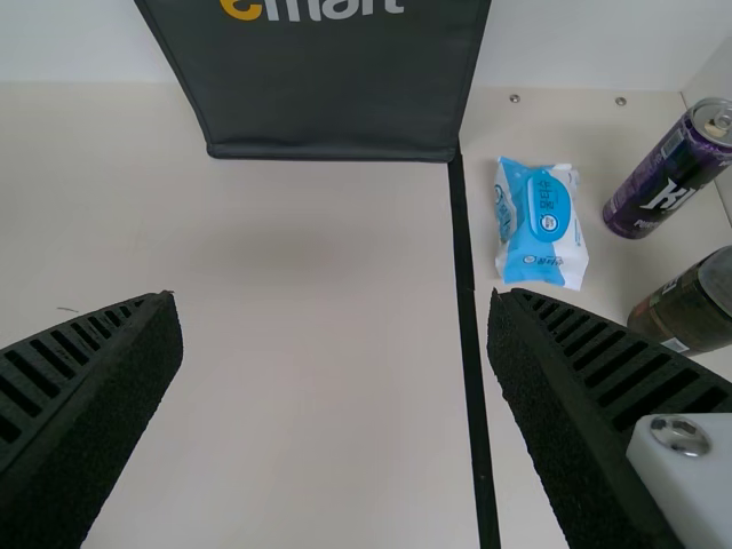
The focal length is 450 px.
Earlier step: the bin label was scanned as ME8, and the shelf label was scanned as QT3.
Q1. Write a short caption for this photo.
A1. A gripper reaches over a pale surface with a few groceries along its right side.

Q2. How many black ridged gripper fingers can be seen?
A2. Two fingers.

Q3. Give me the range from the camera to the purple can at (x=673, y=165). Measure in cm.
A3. 40cm.

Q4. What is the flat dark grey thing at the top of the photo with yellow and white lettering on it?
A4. It looks like a fabric bag or panel with the emart logo on it.

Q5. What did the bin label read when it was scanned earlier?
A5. The bin label read ME8.

